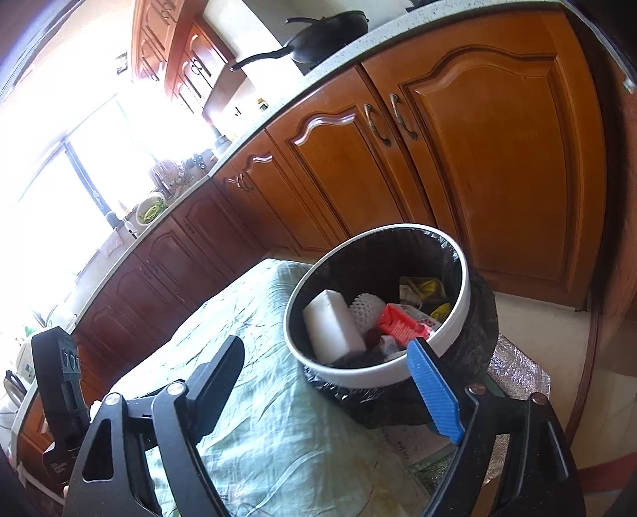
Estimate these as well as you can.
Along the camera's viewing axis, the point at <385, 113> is 449 millimetres out.
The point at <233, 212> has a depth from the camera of 1601 millimetres.
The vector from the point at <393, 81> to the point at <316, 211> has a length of 634 millimetres.
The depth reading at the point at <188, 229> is 1443 millimetres.
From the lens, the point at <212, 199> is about 1501 millimetres away.
